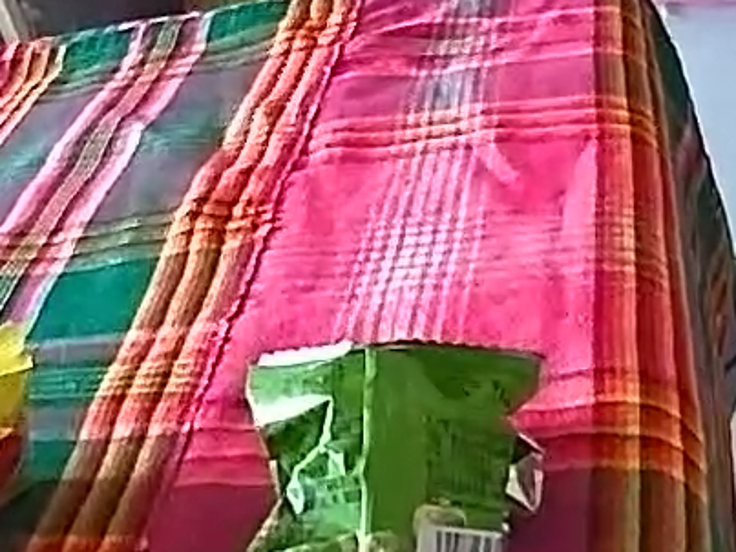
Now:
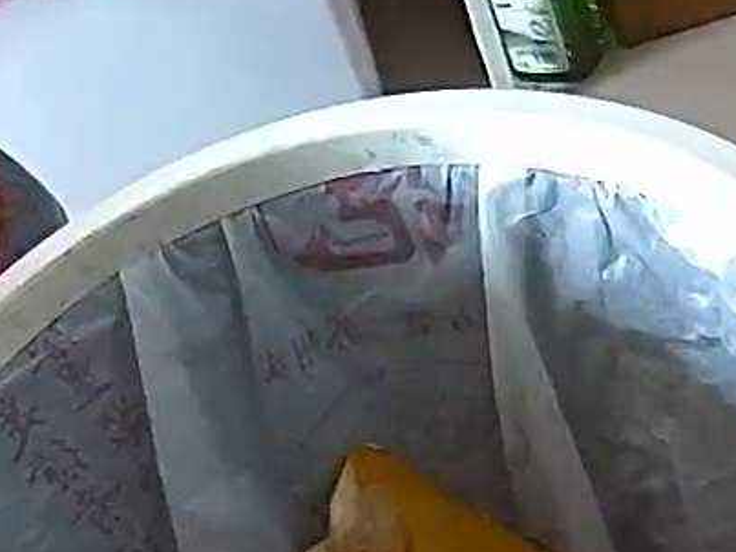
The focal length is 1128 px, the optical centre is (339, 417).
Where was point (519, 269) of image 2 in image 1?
out of view
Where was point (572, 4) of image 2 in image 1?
out of view
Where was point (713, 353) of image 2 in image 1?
out of view
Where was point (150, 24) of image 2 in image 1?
out of view
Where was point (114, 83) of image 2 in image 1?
hidden
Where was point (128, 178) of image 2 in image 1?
hidden
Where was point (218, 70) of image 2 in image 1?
out of view
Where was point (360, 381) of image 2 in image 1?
out of view
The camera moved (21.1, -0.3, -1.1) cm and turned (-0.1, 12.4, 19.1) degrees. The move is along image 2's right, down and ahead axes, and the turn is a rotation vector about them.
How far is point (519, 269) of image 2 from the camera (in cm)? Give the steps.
In image 1: out of view, so can't triangulate
Depth ≈ 27.7 cm
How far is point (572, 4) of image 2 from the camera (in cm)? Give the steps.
In image 1: out of view, so can't triangulate
Depth ≈ 99.4 cm
